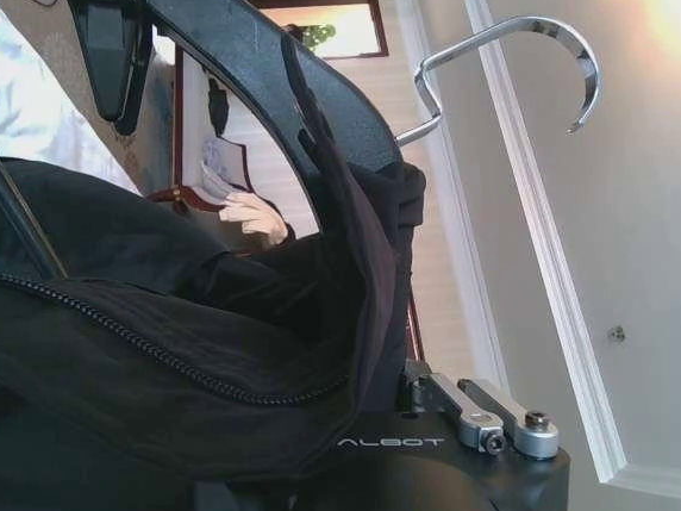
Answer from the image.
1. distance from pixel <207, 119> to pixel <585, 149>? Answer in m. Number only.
2.85
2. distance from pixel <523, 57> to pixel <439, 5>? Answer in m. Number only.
1.47
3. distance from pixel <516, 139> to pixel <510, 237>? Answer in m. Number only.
0.68
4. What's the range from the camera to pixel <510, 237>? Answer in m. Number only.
3.31
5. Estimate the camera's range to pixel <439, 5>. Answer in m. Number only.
4.25
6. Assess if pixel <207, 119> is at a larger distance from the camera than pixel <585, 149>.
Yes.
